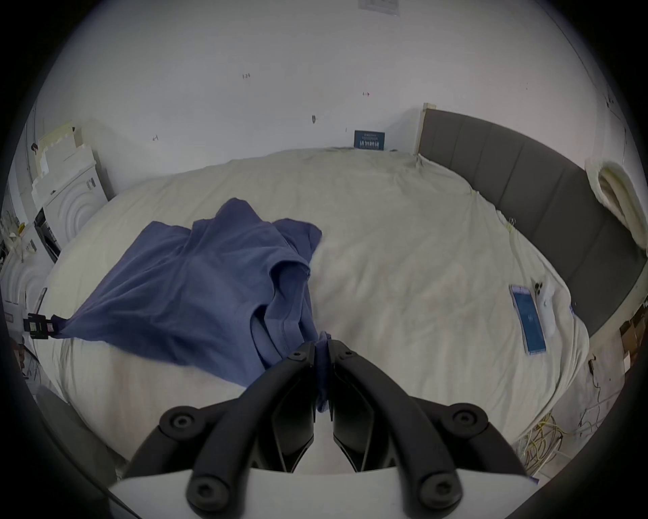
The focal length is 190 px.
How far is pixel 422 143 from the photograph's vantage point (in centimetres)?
81.2

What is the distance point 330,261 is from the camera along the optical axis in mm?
325

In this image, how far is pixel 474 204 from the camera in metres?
0.46

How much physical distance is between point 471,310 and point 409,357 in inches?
5.64

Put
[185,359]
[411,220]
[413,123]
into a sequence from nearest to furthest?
[185,359], [411,220], [413,123]

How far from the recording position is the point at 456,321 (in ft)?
0.78

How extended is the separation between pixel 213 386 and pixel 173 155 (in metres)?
1.29

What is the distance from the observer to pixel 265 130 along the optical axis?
84.3cm

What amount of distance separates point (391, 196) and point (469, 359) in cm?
42.7

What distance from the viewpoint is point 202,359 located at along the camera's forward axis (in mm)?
196

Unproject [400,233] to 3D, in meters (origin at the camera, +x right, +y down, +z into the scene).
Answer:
(0.156, -0.053, 0.372)

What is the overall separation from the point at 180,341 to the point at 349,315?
242 mm

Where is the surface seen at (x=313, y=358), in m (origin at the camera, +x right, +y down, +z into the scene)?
(-0.005, 0.048, 0.087)

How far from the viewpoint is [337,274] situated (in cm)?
30.6

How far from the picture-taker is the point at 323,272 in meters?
0.31

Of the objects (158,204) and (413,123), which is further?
(413,123)

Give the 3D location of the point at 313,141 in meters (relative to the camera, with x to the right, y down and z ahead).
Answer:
(-0.058, -0.648, 0.919)

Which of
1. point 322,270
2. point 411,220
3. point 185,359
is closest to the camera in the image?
point 185,359

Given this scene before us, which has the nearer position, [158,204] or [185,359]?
[185,359]

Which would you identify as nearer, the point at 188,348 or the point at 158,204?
the point at 188,348

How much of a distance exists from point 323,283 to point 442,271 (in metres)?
0.21

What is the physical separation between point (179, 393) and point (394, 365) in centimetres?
28.5

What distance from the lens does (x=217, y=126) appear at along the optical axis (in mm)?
775
